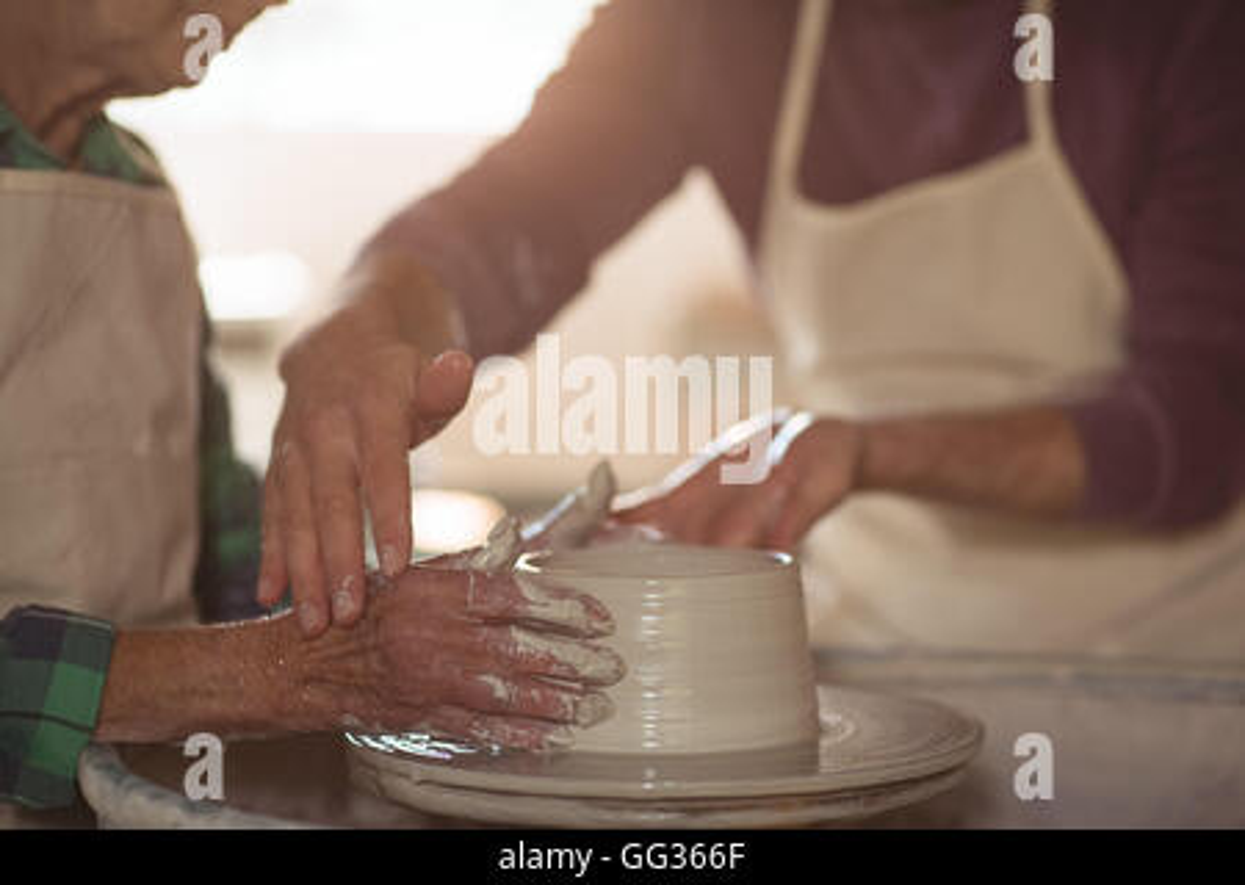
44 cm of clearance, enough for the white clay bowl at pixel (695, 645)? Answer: Yes
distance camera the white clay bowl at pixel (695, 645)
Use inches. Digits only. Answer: 45
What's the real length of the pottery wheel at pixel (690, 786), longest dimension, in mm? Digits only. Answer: 307
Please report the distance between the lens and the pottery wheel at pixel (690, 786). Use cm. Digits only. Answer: 105
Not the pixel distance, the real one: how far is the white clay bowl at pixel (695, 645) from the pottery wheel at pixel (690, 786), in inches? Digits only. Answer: 4
